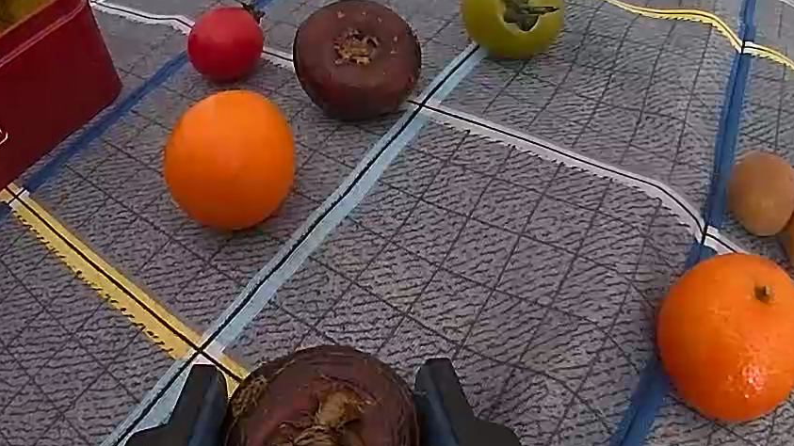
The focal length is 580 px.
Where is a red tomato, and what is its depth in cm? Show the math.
Pixel: (226, 44)
Endpoints: (187, 51), (262, 36)
Apparent size = √((262 − 187)² + (51 − 36)²) = 76 px
Real size ≈ 2.8 cm
Distance from the camera = focal length × real size / apparent size = 580 × 2.8 / 76 = 21.4 cm
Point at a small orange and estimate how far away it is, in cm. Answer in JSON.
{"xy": [734, 325], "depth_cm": 9.6}
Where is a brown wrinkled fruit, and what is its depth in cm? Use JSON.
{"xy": [320, 431], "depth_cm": 9.6}
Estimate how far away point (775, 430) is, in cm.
10.2
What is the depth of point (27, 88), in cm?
18.7
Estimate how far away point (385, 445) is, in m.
0.096
